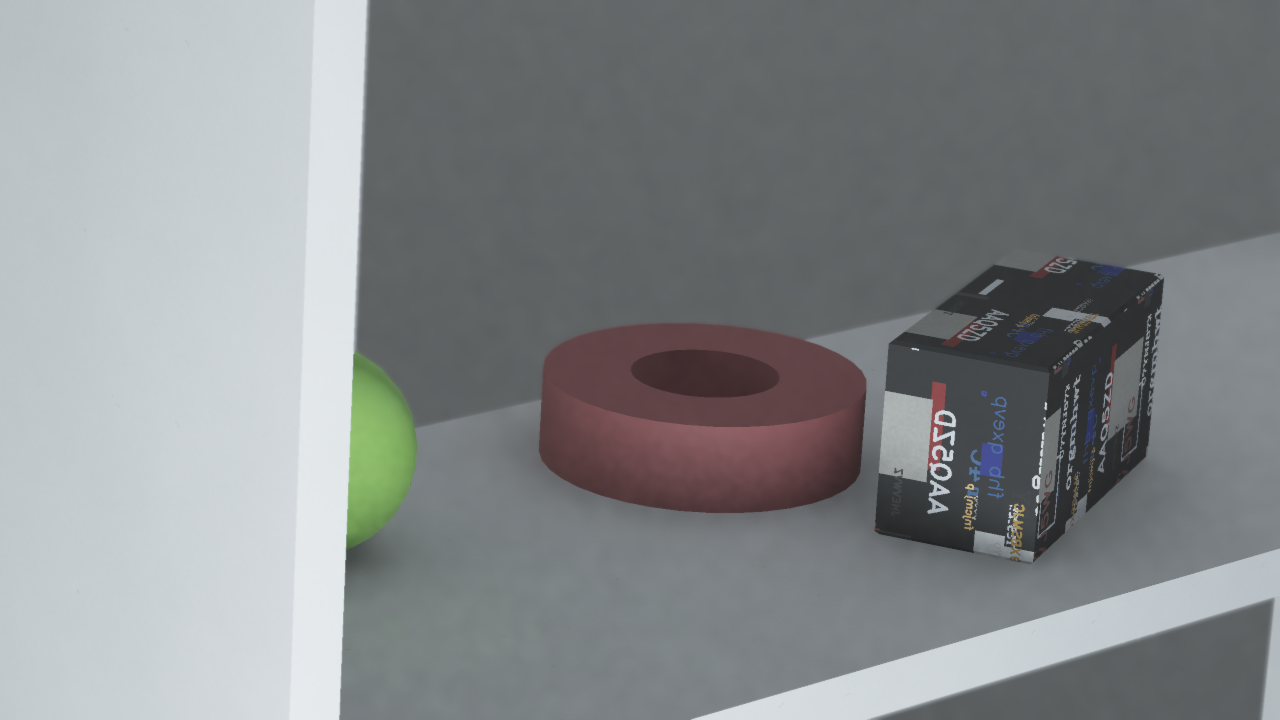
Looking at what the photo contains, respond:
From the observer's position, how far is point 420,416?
393.7cm

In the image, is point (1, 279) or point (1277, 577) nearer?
point (1, 279)

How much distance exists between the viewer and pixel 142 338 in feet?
2.72

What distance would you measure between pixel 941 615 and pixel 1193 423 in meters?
0.14

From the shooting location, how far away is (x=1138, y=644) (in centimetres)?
366.4

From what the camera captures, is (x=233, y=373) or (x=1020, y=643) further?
(x=1020, y=643)

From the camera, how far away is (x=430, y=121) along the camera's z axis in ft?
12.66

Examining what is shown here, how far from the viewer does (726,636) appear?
3.033 ft

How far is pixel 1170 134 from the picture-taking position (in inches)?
139.48

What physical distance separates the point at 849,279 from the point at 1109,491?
2.69 meters

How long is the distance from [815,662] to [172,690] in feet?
0.45

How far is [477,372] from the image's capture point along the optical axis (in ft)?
12.79

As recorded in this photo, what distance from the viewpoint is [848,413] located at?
100.2 cm

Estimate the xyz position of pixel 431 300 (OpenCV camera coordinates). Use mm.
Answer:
(-171, -49, 3903)

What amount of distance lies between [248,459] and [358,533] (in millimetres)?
131

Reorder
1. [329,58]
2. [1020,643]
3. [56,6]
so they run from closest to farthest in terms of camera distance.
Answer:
[329,58] → [56,6] → [1020,643]

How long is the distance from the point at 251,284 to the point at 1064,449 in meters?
0.23

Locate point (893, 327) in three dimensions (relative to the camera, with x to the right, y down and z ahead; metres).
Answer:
(0.060, -0.008, 1.117)

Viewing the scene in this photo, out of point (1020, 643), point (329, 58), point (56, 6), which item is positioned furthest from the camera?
point (1020, 643)

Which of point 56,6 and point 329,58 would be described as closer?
point 329,58

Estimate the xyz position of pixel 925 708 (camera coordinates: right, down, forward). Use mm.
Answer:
(226, 276, 3772)

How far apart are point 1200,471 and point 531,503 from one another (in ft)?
0.49

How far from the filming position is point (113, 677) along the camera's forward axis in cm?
85.5
